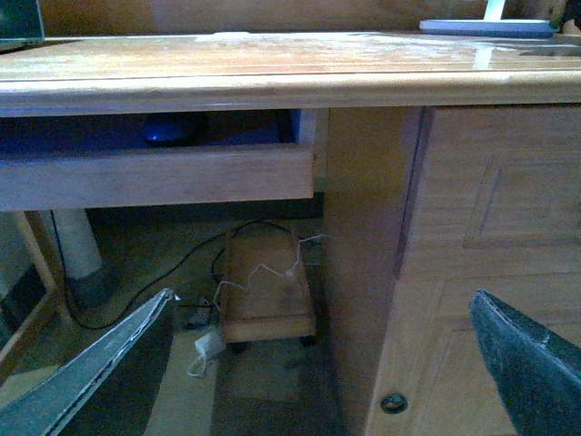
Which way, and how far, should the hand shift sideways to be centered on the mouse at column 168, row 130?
Maybe 4.6 inches to the left.

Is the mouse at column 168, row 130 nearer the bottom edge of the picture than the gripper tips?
No.

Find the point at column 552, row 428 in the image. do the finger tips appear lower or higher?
The finger tips are higher in the image.

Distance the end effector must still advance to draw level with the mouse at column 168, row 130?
Something like 9.4 inches.

